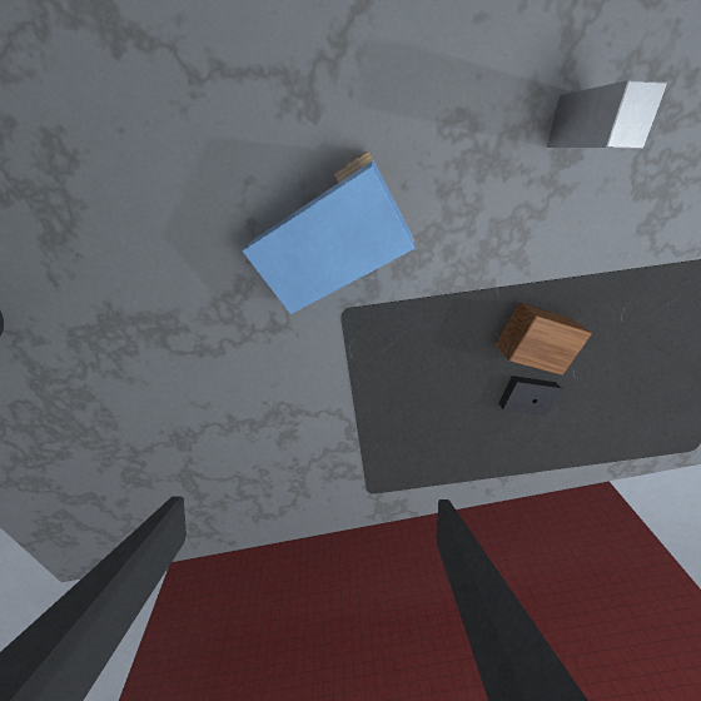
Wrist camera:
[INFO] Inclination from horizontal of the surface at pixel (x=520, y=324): 90 degrees
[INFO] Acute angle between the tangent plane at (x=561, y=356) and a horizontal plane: 0 degrees
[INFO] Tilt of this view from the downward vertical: 30 degrees
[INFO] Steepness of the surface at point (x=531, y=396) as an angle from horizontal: 2 degrees
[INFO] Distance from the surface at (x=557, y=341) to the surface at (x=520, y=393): 9.5cm
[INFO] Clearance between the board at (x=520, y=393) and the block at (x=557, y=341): 3.2cm
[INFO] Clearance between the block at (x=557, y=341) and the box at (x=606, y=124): 15.8cm
